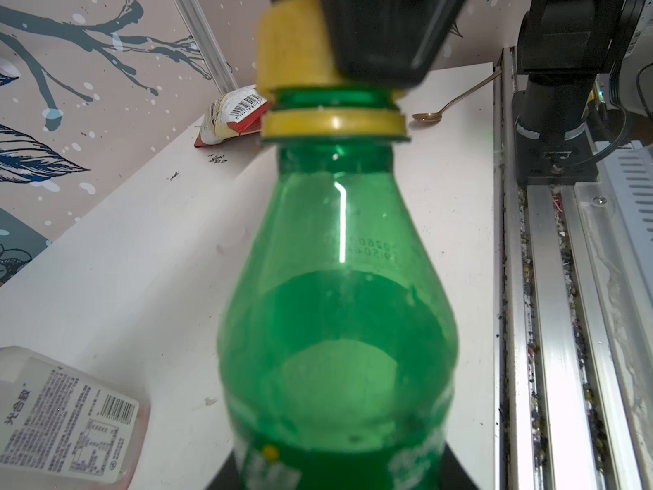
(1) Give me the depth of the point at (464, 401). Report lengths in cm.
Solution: 19.5cm
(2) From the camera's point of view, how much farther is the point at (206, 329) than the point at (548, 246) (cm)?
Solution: 5.0cm
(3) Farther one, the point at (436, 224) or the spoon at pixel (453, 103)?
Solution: The spoon at pixel (453, 103)
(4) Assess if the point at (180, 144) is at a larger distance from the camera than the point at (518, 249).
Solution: Yes
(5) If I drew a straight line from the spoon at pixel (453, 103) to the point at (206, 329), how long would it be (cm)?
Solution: 47.7cm
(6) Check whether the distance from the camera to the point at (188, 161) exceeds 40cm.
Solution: Yes
